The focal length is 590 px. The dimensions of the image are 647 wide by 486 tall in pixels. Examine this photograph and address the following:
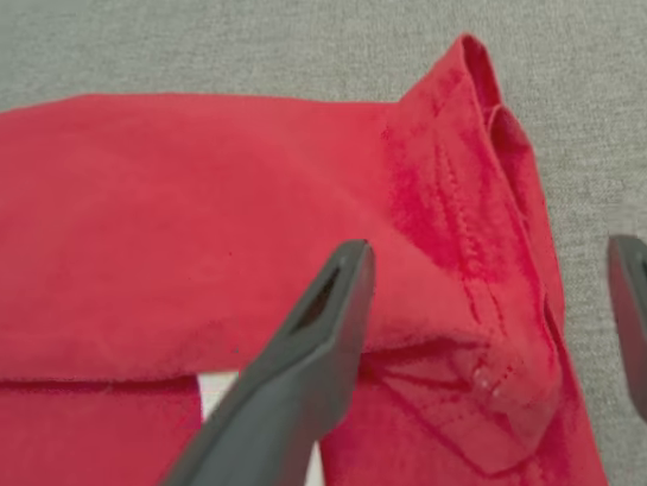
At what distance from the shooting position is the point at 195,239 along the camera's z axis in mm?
152

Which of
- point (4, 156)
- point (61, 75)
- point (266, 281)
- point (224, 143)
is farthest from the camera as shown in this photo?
point (61, 75)

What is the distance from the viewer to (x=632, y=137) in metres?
0.158

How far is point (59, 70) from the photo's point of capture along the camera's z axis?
0.775 ft

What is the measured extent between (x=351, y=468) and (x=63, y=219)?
98 mm

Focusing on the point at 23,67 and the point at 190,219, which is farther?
the point at 23,67

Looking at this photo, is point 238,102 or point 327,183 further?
point 238,102

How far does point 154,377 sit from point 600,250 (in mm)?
111

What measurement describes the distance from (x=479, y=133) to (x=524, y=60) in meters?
0.069

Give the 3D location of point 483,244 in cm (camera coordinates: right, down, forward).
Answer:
(3.5, 0.0, 12.5)

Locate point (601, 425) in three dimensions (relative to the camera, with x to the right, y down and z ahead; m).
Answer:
(0.062, 0.042, 0.125)

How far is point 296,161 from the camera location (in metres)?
0.152

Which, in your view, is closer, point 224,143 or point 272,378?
point 272,378

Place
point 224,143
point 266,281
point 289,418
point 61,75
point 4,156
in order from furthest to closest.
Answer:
point 61,75, point 4,156, point 224,143, point 266,281, point 289,418

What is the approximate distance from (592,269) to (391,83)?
91 millimetres

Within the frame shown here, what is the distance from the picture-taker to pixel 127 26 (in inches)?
9.56

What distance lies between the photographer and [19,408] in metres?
0.158

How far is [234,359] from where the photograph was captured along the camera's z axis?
13.4 cm

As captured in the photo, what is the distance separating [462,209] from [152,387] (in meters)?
0.084

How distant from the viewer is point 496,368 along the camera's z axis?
0.367 ft

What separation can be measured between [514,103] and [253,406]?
0.135 meters

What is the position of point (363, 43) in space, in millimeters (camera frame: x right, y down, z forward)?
(14, -71, 207)

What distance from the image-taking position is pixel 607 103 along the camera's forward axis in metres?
0.167
